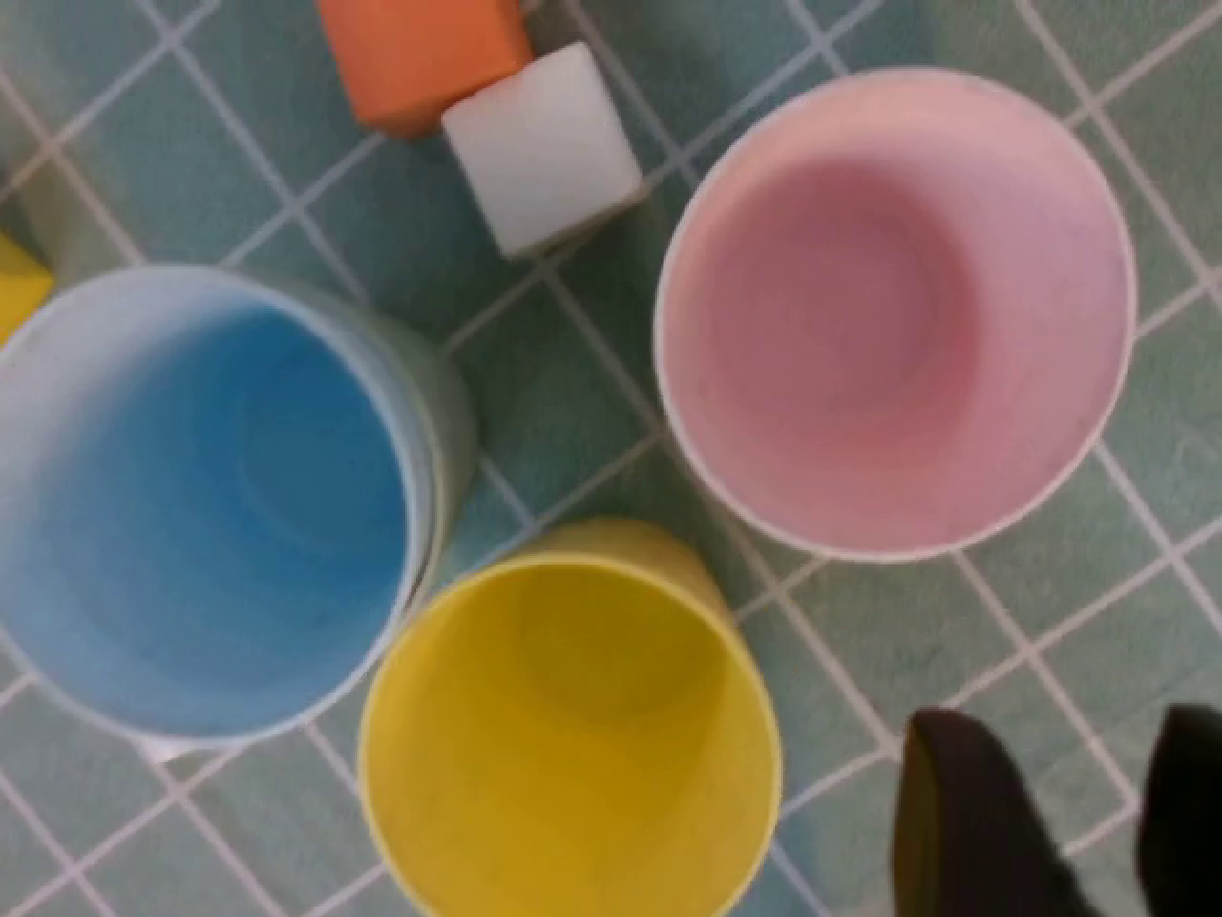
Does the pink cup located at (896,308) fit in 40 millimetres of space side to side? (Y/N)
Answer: N
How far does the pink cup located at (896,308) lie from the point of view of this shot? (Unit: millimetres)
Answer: 257 millimetres
